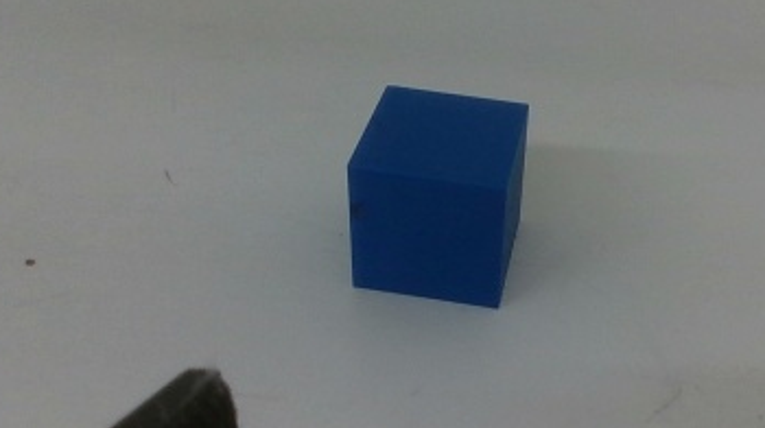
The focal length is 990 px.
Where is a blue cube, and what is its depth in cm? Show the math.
Position in the image: (436, 167)
Edges: (419, 295), (447, 93)
Apparent size = √((447 − 419)² + (295 − 93)²) = 204 px
Physical size ≈ 6.8 cm
Distance = focal length × physical size ÷ apparent size = 990 × 6.8 ÷ 204 = 33.0 cm
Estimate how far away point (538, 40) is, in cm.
48.3
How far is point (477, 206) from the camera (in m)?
0.299
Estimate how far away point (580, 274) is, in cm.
33.9
